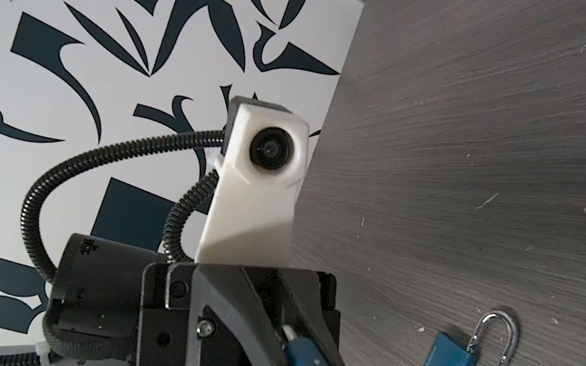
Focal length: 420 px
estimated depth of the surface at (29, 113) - 66.7 cm
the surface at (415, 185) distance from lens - 43.9 cm
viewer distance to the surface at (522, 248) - 28.9 cm
